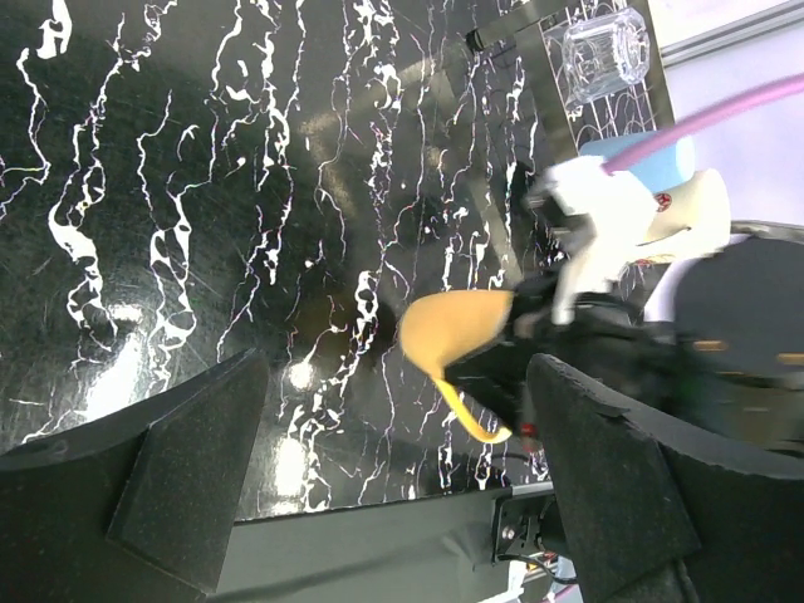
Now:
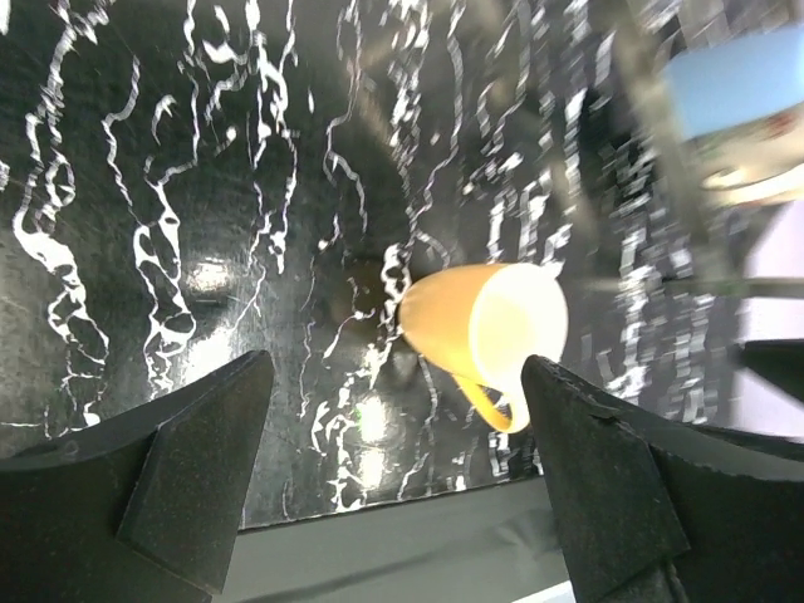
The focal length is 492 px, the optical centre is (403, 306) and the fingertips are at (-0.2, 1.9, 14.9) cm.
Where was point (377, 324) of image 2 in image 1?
[349, 338]
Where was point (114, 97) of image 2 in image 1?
[149, 118]
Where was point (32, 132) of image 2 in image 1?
[75, 138]
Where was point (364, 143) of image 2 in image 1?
[347, 183]
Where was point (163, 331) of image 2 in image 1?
[167, 325]
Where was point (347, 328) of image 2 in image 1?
[323, 339]
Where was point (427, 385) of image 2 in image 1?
[387, 397]
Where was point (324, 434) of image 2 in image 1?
[298, 435]
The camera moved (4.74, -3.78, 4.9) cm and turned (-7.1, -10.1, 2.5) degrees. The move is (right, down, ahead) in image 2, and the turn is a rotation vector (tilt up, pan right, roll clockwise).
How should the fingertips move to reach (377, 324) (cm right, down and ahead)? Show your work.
Match in image 1: (349, 338)
Lens distortion: small
Without the rotation = (349, 338) rotated by (7.1, 10.1, -2.5) degrees = (436, 277)
Parallax in x = 436 - 377 = 59 px
Pixels from centre = 436 - 403 = 33 px
Depth = (focal length * move right - pixels from centre * move ahead) / parallax = (492 * 4.74 - 33 * 4.9) / 59 = (2332.08 - 161.7) / 59 = 2170.38 / 59 = 36.8 cm
Right of the camera = (x - centre x) * depth / focal length = (377 - 403) * 36.8 / 492 = -1.9 cm
Down from the camera = (y - centre y) * depth / focal length = (324 - 306) * 36.8 / 492 = 1.3 cm
Offset = (right, down, depth) - fingertips = (-1.9, 1.3, 36.8) - (-0.2, 1.9, 14.9) = (-1.7, -0.6, 21.9) cm
Between the fingers? no
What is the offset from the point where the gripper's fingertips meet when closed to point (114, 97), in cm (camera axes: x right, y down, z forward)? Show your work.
Match in image 1: (149, 118)
Lens distortion: small
Without the rotation = (149, 118) rotated by (7.1, 10.1, -2.5) degrees = (232, 71)
Parallax in x = 232 - 114 = 118 px
Pixels from centre = 232 - 403 = -171 px
Depth = (focal length * move right - pixels from centre * move ahead) / parallax = (492 * 4.74 - (-171) * 4.9) / 118 = (2332.08 - (-837.9)) / 118 = 3169.98 / 118 = 26.9 cm
Right of the camera: about -16.0 cm
Down from the camera: about -11.6 cm
Offset = (right, down, depth) - fingertips = (-16.0, -11.6, 26.9) - (-0.2, 1.9, 14.9) = (-15.8, -13.5, 12.0) cm
Between the fingers? no
